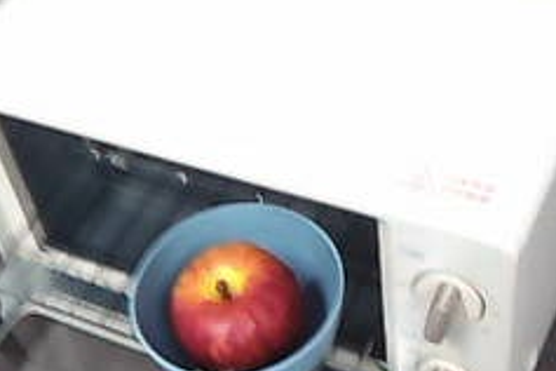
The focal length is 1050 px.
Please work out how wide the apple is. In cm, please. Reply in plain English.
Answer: Something like 7.2 centimeters.
